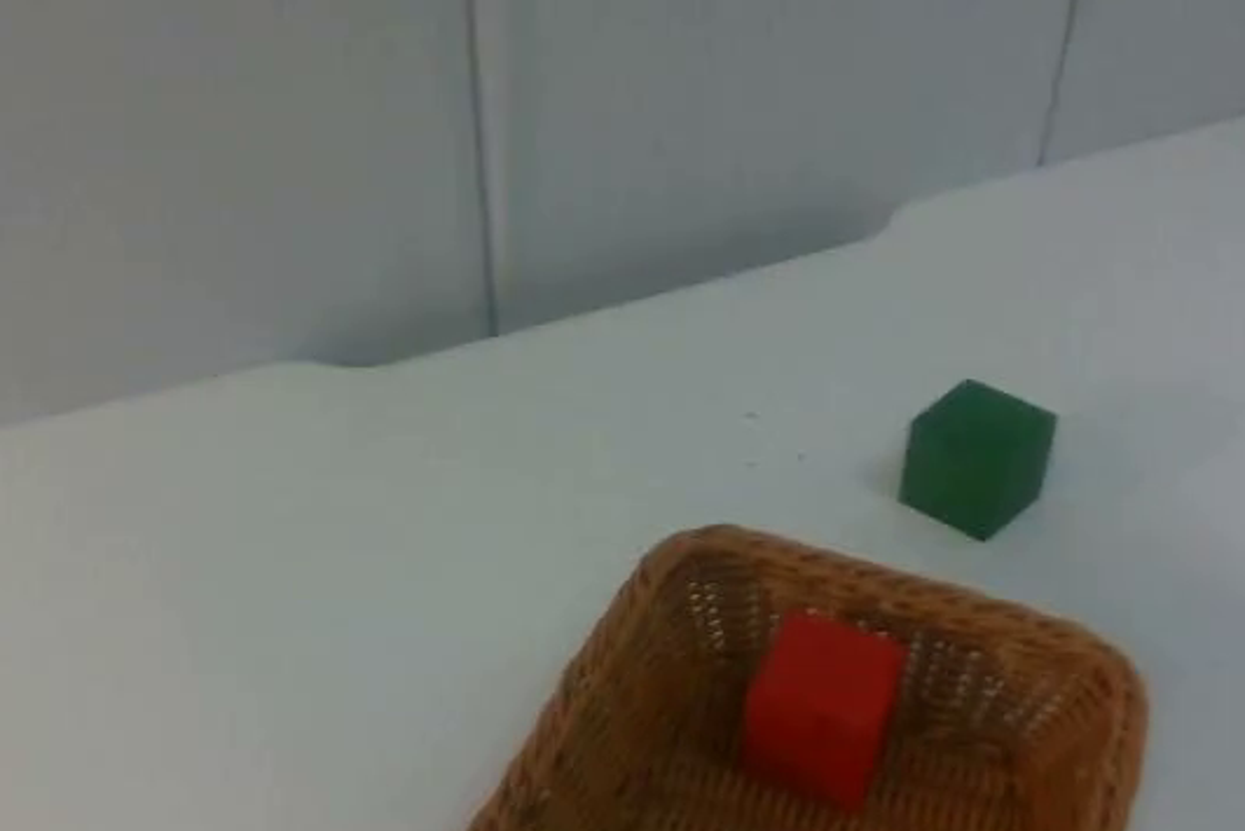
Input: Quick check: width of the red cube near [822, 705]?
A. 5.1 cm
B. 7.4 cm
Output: A
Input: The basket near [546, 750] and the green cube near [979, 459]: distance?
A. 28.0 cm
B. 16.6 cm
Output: A
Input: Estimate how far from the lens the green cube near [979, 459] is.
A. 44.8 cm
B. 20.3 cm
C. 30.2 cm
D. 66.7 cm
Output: D
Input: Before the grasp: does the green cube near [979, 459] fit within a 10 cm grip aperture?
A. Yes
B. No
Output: A
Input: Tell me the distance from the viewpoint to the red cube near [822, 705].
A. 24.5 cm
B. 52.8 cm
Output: B
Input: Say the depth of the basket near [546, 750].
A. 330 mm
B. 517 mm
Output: B
